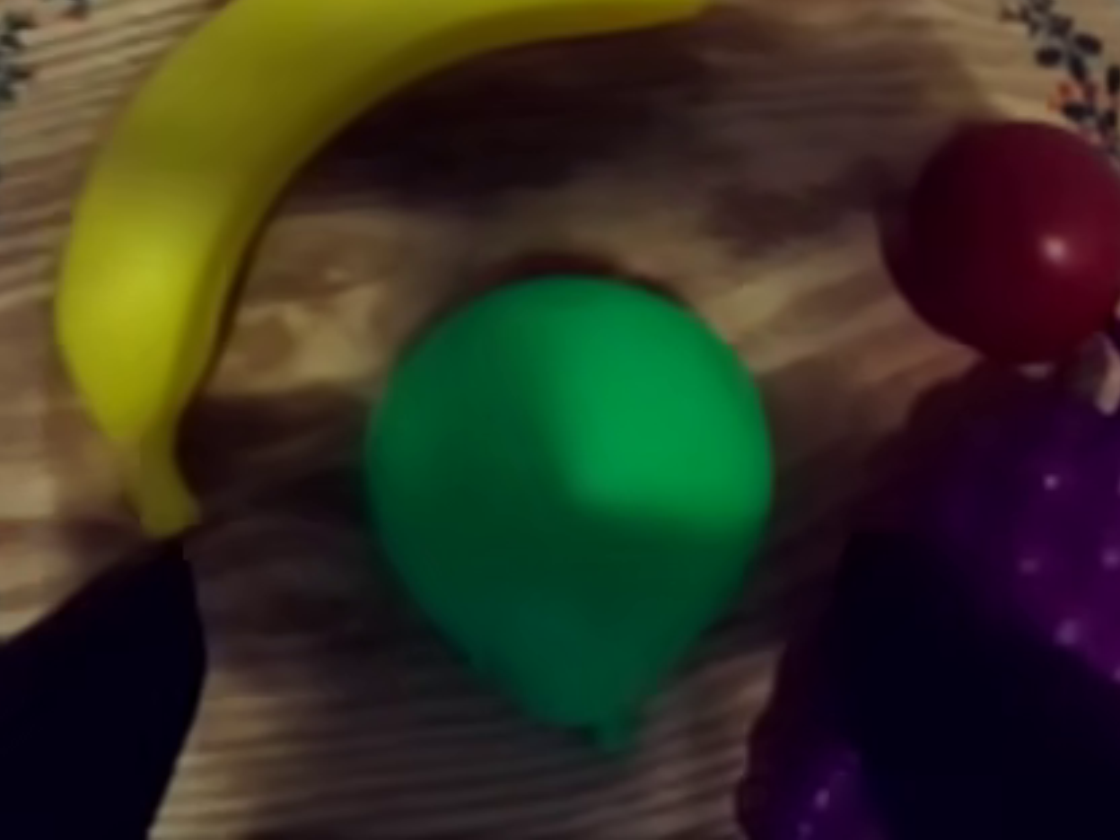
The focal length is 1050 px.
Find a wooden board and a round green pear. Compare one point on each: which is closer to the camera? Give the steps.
Wooden board: pixel (674, 157), depth ≈ 21.1 cm
Round green pear: pixel (569, 448), depth ≈ 15.4 cm
Comparison: 15.4 < 21.1
Closer to the camera: round green pear
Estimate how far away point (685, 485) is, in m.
0.16
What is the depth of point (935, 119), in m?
0.22
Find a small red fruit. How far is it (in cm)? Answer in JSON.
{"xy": [1013, 230], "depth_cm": 17.6}
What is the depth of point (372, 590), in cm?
20.2
